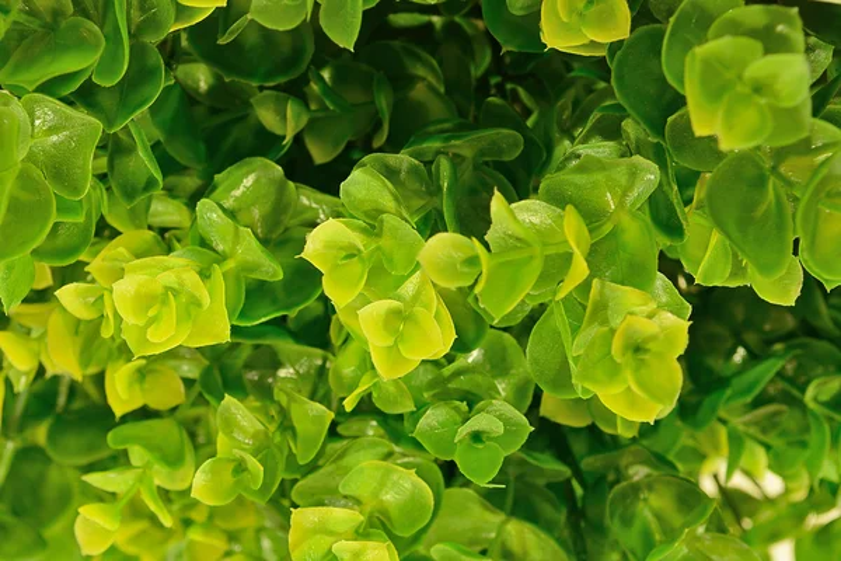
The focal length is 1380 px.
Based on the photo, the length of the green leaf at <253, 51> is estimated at 3.4 cm.
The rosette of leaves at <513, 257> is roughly 2.9 cm across.
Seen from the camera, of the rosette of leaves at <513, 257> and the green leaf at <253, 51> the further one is the green leaf.
